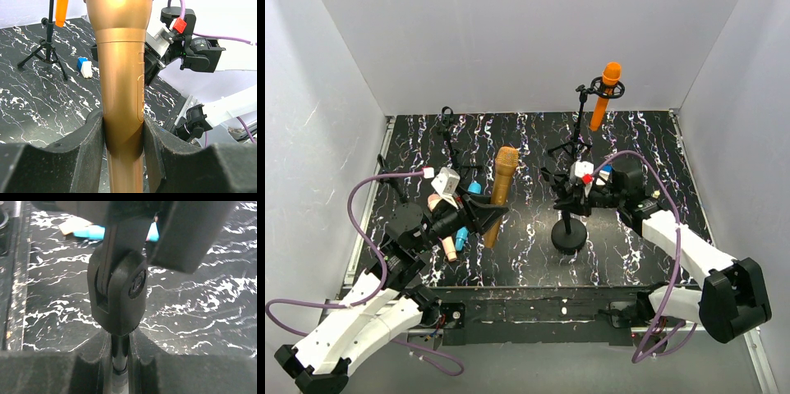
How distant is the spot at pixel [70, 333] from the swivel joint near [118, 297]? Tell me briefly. Best guess: 28 centimetres.
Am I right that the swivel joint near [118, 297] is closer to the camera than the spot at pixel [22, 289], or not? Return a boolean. true
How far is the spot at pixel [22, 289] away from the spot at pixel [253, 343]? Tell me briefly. roughly 47 centimetres
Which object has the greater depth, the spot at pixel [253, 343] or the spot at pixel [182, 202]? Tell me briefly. The spot at pixel [253, 343], I'd say.
